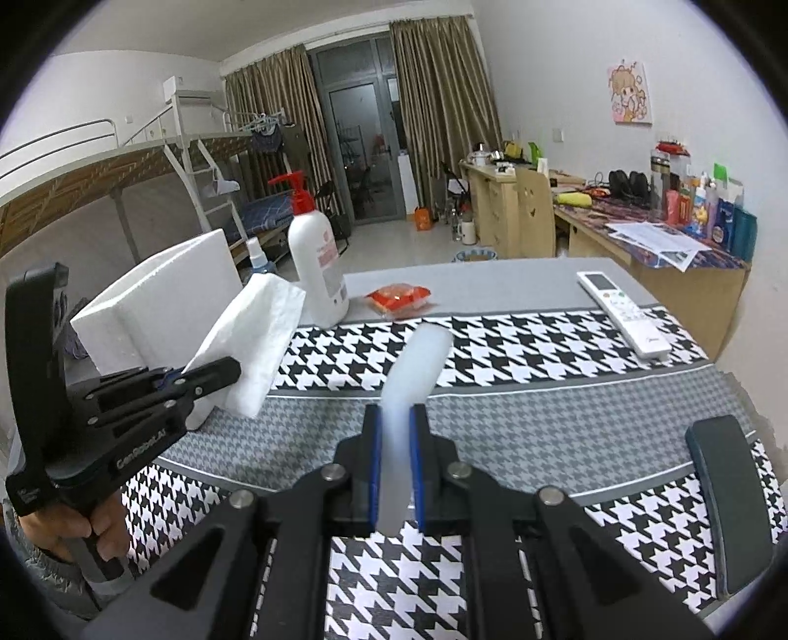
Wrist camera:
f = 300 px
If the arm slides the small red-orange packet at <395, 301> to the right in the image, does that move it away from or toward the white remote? toward
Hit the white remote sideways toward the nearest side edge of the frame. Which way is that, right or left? right
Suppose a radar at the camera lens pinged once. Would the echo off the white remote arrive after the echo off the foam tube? yes
